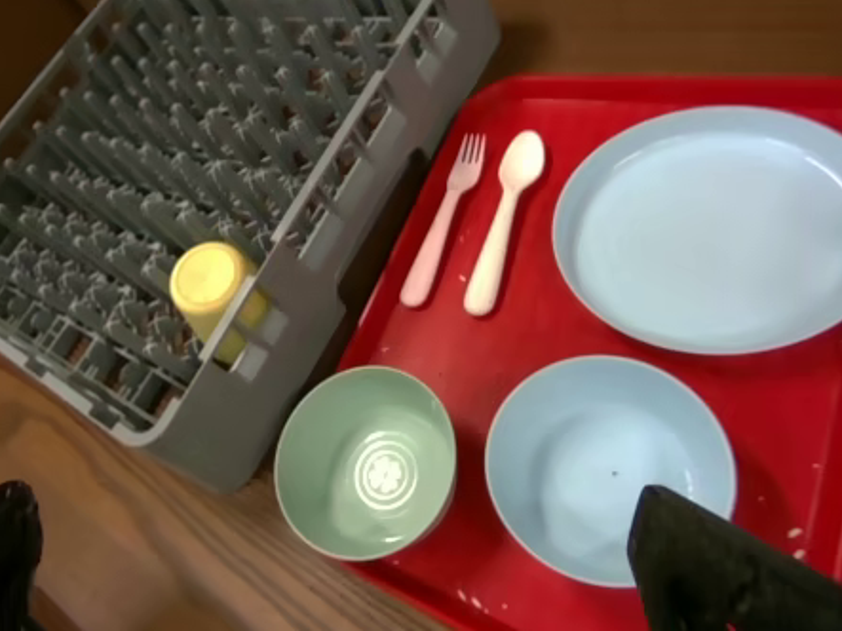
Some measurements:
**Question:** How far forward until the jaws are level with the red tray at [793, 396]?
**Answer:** 0.208 meters ahead.

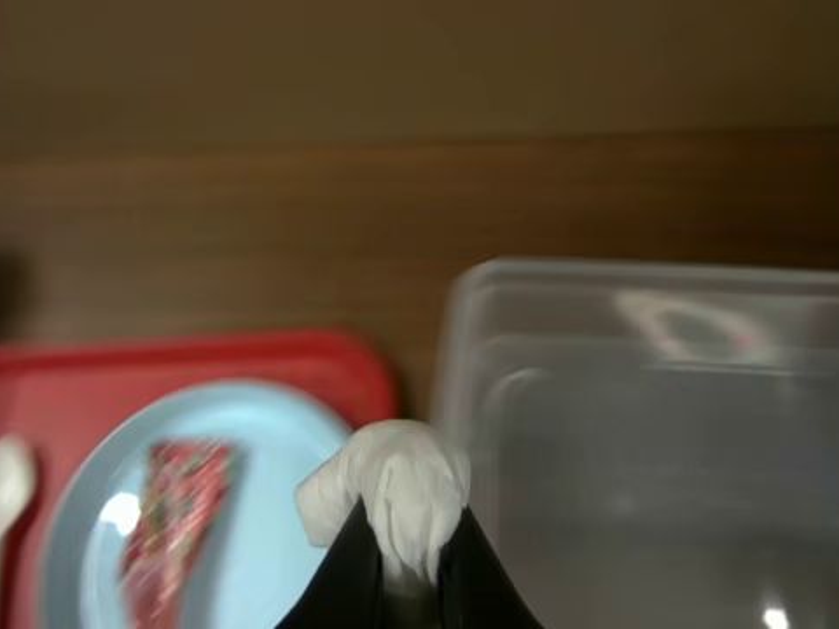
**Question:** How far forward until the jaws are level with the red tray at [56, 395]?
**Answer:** 0.224 meters ahead.

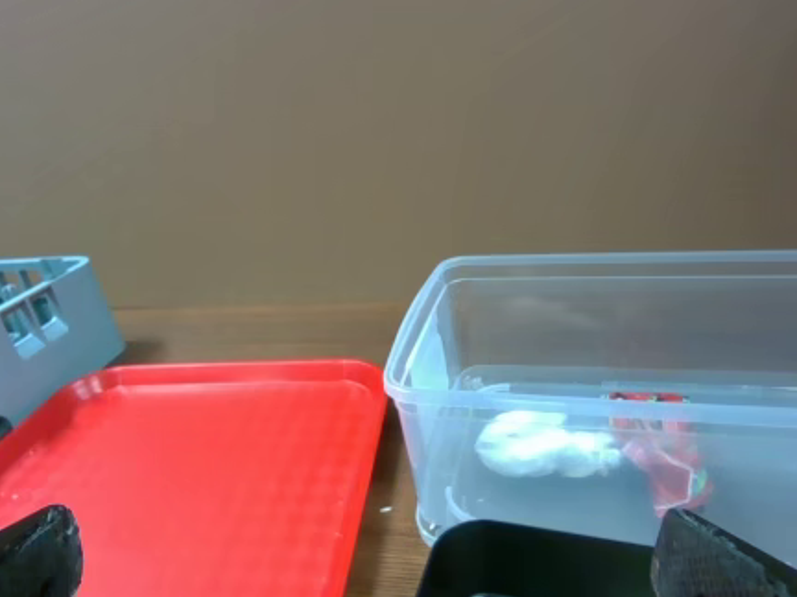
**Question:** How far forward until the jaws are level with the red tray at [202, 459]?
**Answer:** 0.269 meters ahead.

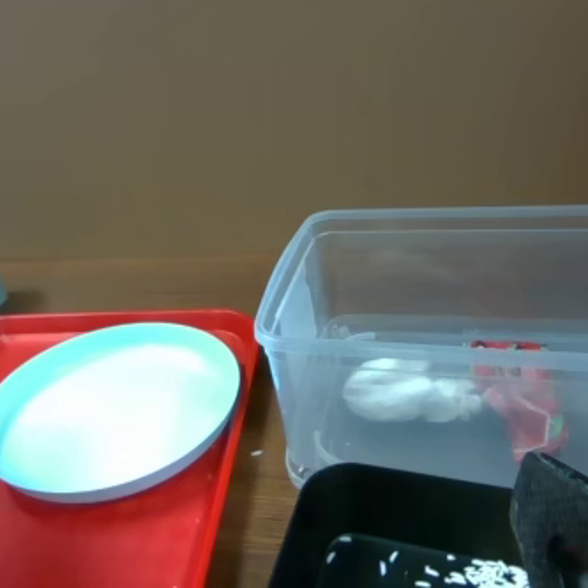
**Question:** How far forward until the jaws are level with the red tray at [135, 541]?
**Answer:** 0.147 meters ahead.

